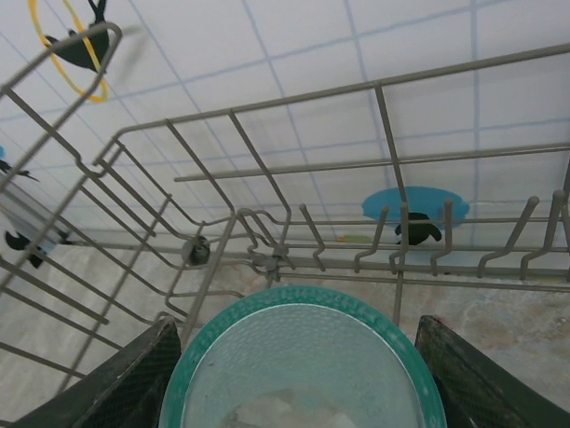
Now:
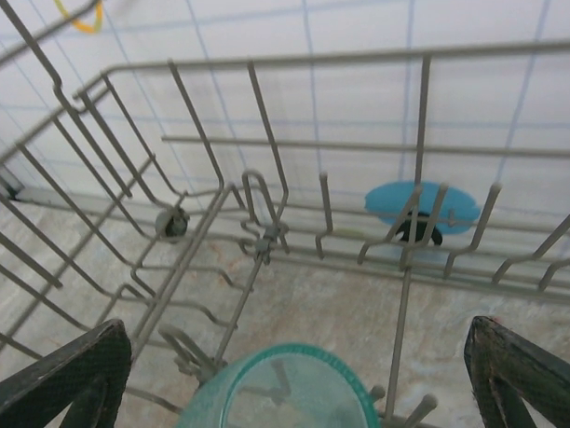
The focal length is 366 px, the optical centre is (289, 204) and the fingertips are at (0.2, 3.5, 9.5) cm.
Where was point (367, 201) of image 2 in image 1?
[364, 209]
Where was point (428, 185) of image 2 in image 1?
[414, 189]
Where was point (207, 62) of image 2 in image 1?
[195, 116]
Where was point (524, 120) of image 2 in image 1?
[484, 125]
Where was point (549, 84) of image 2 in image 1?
[498, 92]
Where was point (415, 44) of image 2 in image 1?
[371, 77]
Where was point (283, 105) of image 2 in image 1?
[270, 138]
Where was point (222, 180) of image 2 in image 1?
[232, 208]
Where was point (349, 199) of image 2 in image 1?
[348, 209]
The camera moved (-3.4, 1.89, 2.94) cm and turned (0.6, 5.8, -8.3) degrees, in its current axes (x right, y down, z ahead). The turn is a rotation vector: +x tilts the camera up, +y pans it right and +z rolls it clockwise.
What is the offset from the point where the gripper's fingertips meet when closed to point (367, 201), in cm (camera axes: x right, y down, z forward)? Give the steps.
Same point in image 1: (364, 209)
Lens distortion: small
With the camera's turn undone = (364, 209) rotated by (-0.6, -5.8, 8.3) degrees = (324, 221)
Disparity in x = 324 - 367 = -43 px
Pixels from centre = 324 - 289 = 35 px
Depth = (focal length * move right - pixels from centre * move ahead) / disparity = (366 * (-3.4) - 35 * 2.94) / (-43) = (-1244.4 - 102.9) / (-43) = -1347.3 / (-43) = 31.3 cm
Right of the camera = (x - centre x) * depth / focal length = (367 - 289) * 31.3 / 366 = 6.7 cm
Down from the camera = (y - centre y) * depth / focal length = (201 - 204) * 31.3 / 366 = -0.3 cm
Offset = (right, down, depth) - fingertips = (6.7, -0.3, 31.3) - (0.2, 3.5, 9.5) = (6.5, -3.8, 21.8) cm
If I closed now, would that point be between the fingertips? no
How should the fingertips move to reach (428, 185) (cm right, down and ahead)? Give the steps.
Same point in image 1: (414, 189)
Lens distortion: small
With the camera's turn undone = (414, 189) rotated by (-0.6, -5.8, 8.3) degrees = (375, 208)
Disparity in x = 375 - 428 = -53 px
Pixels from centre = 375 - 289 = 86 px
Depth = (focal length * move right - pixels from centre * move ahead) / disparity = (366 * (-3.4) - 86 * 2.94) / (-53) = (-1244.4 - 252.84) / (-53) = -1497.24 / (-53) = 28.2 cm
Right of the camera = (x - centre x) * depth / focal length = (428 - 289) * 28.2 / 366 = 10.7 cm
Down from the camera = (y - centre y) * depth / focal length = (185 - 204) * 28.2 / 366 = -1.5 cm
Offset = (right, down, depth) - fingertips = (10.7, -1.5, 28.2) - (0.2, 3.5, 9.5) = (10.5, -5.0, 18.7) cm
If I closed now, would that point be between the fingertips? no
